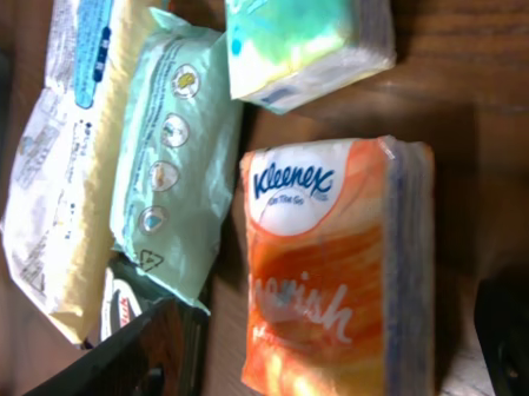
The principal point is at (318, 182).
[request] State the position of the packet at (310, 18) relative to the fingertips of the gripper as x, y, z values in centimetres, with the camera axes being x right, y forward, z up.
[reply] (-0.2, 0.7, 7.9)
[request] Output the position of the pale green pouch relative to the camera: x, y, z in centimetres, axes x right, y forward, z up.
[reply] (-5.3, 14.4, 1.3)
